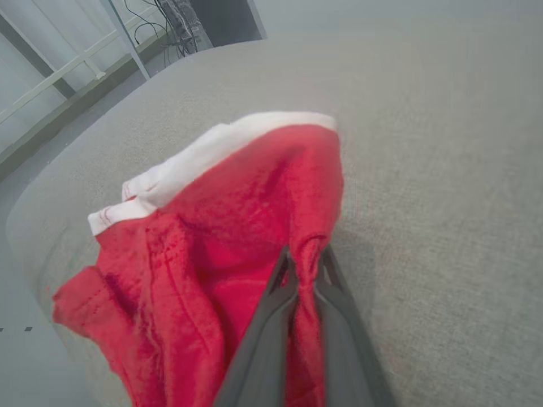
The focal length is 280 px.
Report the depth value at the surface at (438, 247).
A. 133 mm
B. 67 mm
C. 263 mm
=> A
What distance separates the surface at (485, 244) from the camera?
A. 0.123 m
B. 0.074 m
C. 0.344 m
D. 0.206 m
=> A
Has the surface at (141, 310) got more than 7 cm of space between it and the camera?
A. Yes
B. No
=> A
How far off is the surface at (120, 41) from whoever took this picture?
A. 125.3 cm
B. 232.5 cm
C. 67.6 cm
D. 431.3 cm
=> B
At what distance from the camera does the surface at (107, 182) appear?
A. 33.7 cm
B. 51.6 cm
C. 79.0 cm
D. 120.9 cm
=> A
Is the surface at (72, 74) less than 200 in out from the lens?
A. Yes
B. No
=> A
